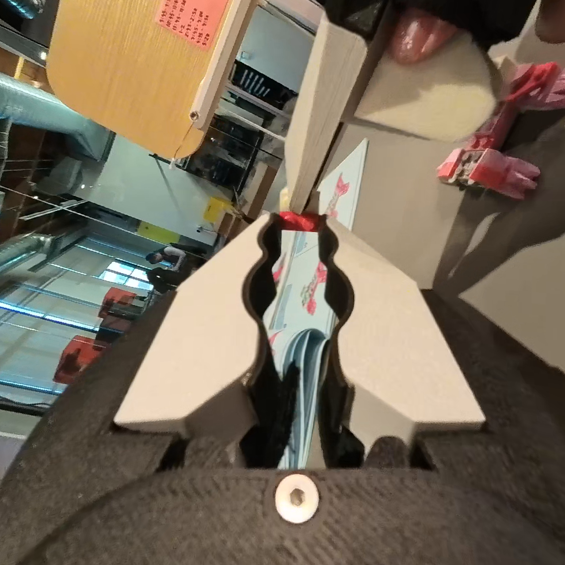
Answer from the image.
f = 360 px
Prompt: please estimate depth for pixel column 282, row 439
(Unit: mm)
Response: 264 mm

Prompt: How far away does pixel column 427, row 112 sit from the point where this was shot in mm?
Response: 102 mm

Prompt: Which sits in front relative to the camera, pixel column 142, row 1 or pixel column 452, row 246?
Response: pixel column 452, row 246

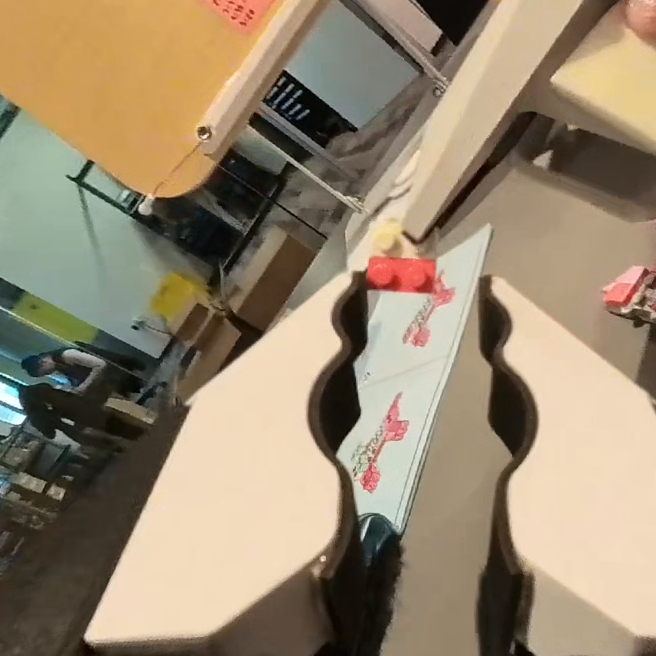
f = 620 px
Prompt: please estimate depth for pixel column 325, row 444
(Unit: mm)
Response: 91 mm

Prompt: How far away does pixel column 443, row 613 sit from the point where this was shot in mm?
Response: 229 mm

Prompt: Which sits in front relative to the camera, pixel column 439, row 204 or pixel column 168, row 151?
Response: pixel column 439, row 204

